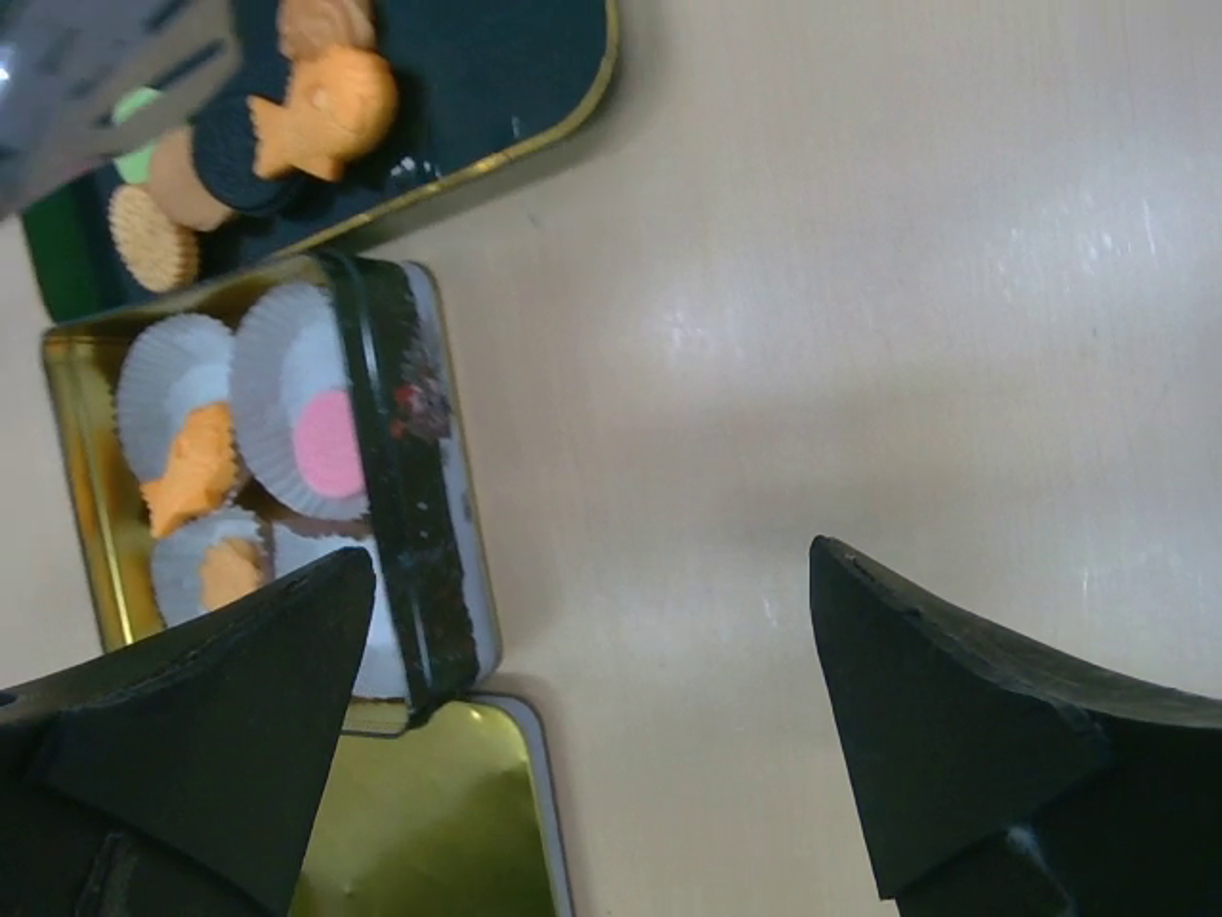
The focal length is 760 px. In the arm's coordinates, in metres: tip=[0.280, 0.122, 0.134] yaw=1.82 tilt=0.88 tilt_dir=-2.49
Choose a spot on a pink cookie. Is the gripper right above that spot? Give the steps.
Pink cookie: pixel (325, 434)
Where the gripper would land: (745, 492)
Offset right in the picture ≈ -0.169 m
Offset up in the picture ≈ 0.019 m
Picture right, in the arm's axes = (cos(yaw), sin(yaw)) = (cos(1.82), sin(1.82)) = (-0.247, 0.969)
Picture up, in the arm's axes = (-sin(yaw), cos(yaw)) = (-0.969, -0.247)
Move = offset right × picture right + offset up × picture up = -0.169 × (-0.247, 0.969) + 0.019 × (-0.969, -0.247) = (0.023, -0.168) m
New position = tip + move = (0.280, 0.122) + (0.023, -0.168) = (0.303, -0.046) m
Length of the move = √(0.023² + (-0.168)²) = 0.170 m
Lined up (within 0.02 m)? 0.170 ≥ 0.02, so no
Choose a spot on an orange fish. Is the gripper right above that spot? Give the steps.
Orange fish: pixel (337, 113)
Where the gripper would land: (745, 492)
Offset right in the picture ≈ -0.143 m
Offset up in the picture ≈ 0.138 m
Picture right, in the arm's axes = (cos(yaw), sin(yaw)) = (cos(1.82), sin(1.82)) = (-0.247, 0.969)
Picture up, in the arm's axes = (-sin(yaw), cos(yaw)) = (-0.969, -0.247)
Move = offset right × picture right + offset up × picture up = -0.143 × (-0.247, 0.969) + 0.138 × (-0.969, -0.247) = (-0.098, -0.173) m
New position = tip + move = (0.280, 0.122) + (-0.098, -0.173) = (0.182, -0.051) m
Length of the move = √((-0.098)² + (-0.173)²) = 0.199 m
Lined up (within 0.02 m)? 0.199 ≥ 0.02, so no
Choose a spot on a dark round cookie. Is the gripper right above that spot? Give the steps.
Dark round cookie: pixel (222, 151)
Where the gripper would land: (745, 492)
Offset right in the picture ≈ -0.202 m
Offset up in the picture ≈ 0.132 m
Picture right, in the arm's axes = (cos(yaw), sin(yaw)) = (cos(1.82), sin(1.82)) = (-0.247, 0.969)
Picture up, in the arm's axes = (-sin(yaw), cos(yaw)) = (-0.969, -0.247)
Move = offset right × picture right + offset up × picture up = -0.202 × (-0.247, 0.969) + 0.132 × (-0.969, -0.247) = (-0.078, -0.228) m
New position = tip + move = (0.280, 0.122) + (-0.078, -0.228) = (0.202, -0.106) m
Length of the move = √((-0.078)² + (-0.228)²) = 0.241 m
Lined up (within 0.02 m)? 0.241 ≥ 0.02, so no
